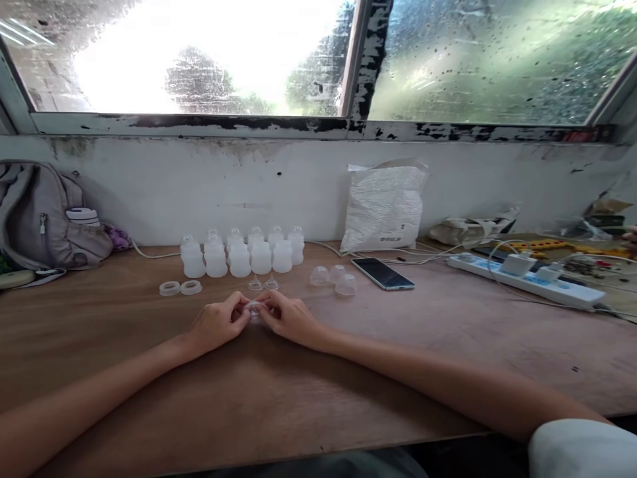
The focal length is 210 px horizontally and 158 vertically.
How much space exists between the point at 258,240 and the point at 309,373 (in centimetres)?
33.8

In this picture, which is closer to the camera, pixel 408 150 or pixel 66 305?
pixel 66 305

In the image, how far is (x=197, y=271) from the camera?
0.448 meters

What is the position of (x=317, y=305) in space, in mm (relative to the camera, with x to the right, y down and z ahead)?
(-5, 171, 419)

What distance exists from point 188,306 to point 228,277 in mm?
132

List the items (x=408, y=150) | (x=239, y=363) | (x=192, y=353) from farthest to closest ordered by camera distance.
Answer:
(x=408, y=150), (x=239, y=363), (x=192, y=353)

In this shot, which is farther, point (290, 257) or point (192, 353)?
point (290, 257)

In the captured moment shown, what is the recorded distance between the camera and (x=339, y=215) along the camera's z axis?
76.0 cm

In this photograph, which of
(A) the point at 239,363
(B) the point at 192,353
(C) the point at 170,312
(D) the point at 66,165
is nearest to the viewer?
(B) the point at 192,353

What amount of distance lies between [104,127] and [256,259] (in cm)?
62.1

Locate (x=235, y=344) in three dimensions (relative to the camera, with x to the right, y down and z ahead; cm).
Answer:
(-12.3, 21.1, 29.6)

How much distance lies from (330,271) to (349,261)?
12.1 cm

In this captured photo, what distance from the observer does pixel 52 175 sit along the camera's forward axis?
14.24 inches

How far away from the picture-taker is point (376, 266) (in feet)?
2.033

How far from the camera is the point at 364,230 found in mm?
673

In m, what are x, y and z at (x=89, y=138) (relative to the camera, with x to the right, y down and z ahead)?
(-0.579, -0.347, 0.410)

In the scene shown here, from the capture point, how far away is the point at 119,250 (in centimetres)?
51.8

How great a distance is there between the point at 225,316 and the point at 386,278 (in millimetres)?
396

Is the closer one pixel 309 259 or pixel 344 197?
pixel 309 259

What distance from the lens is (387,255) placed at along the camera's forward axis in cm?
71.2

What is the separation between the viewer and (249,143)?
0.553 metres

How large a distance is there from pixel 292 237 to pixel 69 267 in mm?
615

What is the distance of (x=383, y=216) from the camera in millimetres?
657
